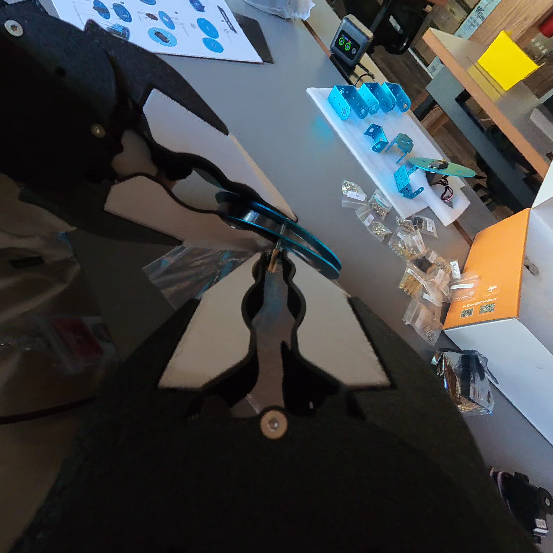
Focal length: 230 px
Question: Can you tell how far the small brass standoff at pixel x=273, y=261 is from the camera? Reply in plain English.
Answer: Looks like 0.148 m.

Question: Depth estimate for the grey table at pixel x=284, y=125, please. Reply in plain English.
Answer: About 0.386 m.

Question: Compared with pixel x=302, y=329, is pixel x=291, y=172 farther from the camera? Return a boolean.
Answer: true

